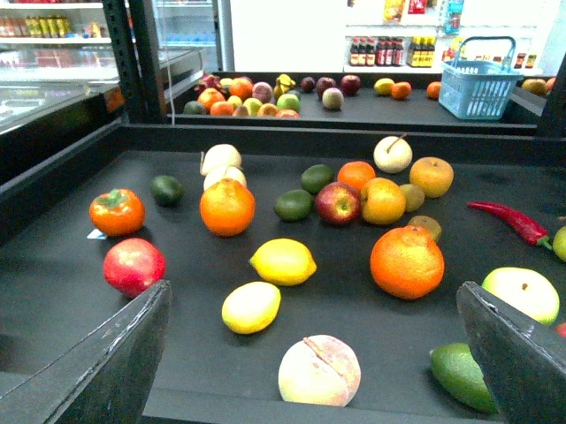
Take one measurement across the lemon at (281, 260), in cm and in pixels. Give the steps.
Physical size ≈ 8.2 cm
Endpoints: (266, 242), (301, 283)
Size in the image = √((301 − 266)² + (283 − 242)²) = 54 px
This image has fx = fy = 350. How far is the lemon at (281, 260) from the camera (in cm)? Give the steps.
Depth = focal length × physical size / size in the image = 350 × 8.2 / 54 = 53.1 cm
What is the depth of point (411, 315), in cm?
47.7
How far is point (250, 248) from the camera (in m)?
0.618
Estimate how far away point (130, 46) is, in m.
0.983
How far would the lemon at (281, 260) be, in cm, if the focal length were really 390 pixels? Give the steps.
Depth = focal length × physical size / size in the image = 390 × 8.2 / 54 = 59.2 cm
